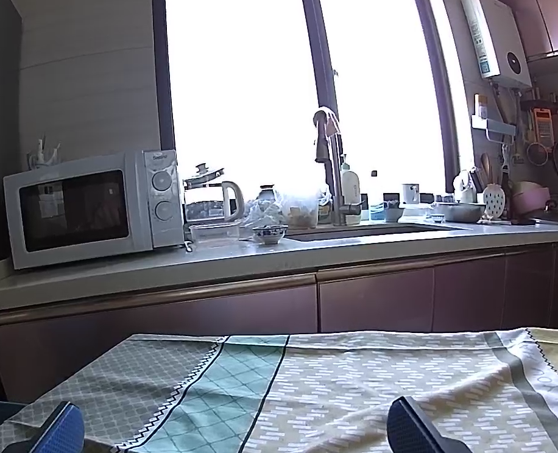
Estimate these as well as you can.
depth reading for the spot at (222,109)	1.420 m
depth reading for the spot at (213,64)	1.405 m
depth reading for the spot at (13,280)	0.676 m
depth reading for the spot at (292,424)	0.291 m
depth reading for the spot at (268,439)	0.270 m
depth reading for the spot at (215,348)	0.465 m
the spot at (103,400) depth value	0.326 m
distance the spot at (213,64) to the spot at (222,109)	0.200 m
